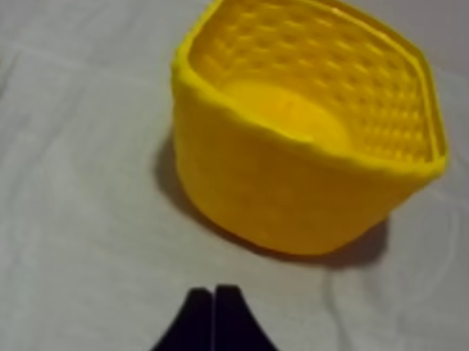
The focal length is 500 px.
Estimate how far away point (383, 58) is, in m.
0.408
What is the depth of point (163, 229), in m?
0.324
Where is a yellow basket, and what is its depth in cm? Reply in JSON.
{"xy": [310, 141], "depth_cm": 25.2}
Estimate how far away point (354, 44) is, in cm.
41.7
